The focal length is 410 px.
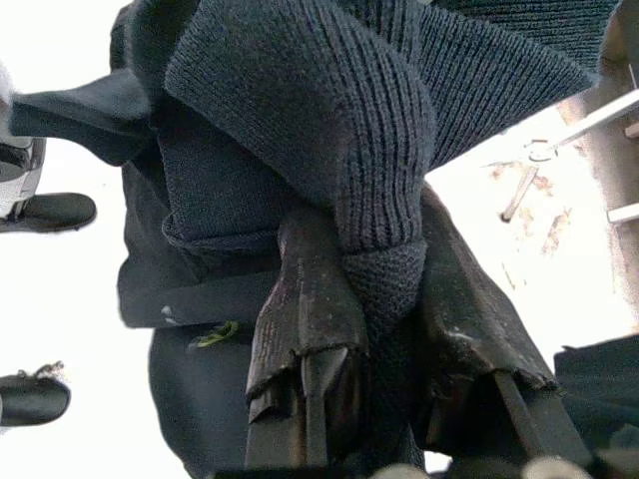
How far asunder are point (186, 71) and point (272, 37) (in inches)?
0.86

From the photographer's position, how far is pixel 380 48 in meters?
0.056

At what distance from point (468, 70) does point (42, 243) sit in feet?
2.587

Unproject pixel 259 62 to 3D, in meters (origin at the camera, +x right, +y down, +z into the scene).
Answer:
(-0.010, -0.027, 0.063)

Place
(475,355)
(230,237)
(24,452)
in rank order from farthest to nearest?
(24,452), (230,237), (475,355)

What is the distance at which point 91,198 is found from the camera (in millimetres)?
719

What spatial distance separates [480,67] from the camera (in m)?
0.066

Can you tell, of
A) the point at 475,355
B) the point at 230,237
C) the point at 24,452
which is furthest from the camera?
the point at 24,452

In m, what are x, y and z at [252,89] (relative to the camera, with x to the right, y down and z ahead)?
(-0.011, -0.024, 0.066)

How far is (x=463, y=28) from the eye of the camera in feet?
0.207

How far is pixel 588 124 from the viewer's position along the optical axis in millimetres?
785

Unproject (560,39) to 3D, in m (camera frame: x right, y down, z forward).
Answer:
(0.040, -0.032, 0.067)

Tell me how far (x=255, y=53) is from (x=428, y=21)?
0.090 feet

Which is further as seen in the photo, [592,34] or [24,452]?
[24,452]

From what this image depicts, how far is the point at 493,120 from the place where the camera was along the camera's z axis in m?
0.072

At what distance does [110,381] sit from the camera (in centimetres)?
65.6

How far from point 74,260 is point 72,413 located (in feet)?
0.802

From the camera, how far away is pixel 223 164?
3.91 inches

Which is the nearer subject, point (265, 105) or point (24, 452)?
point (265, 105)

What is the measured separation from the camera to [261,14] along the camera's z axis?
59 millimetres

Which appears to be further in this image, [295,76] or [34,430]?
[34,430]

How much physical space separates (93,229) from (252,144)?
0.744 m
